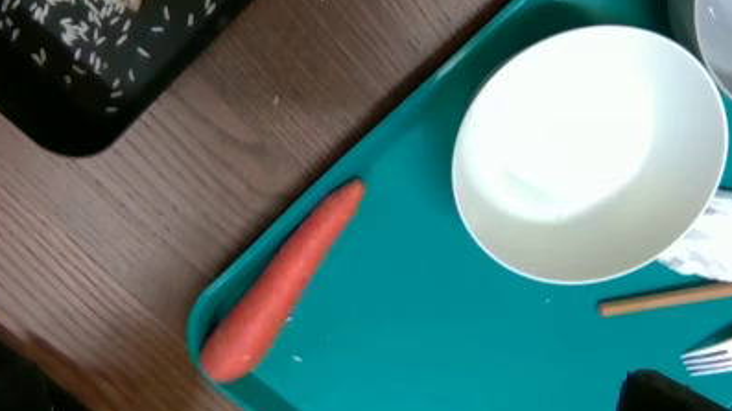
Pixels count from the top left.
Question: Depth reading at pixel (98, 26), in mm?
Answer: 275 mm

Question: How far away from the viewer does pixel (87, 268) sit, in mm?
Answer: 330 mm

Question: Pixel (144, 378) and pixel (155, 58): which is further from the camera?
Answer: pixel (144, 378)

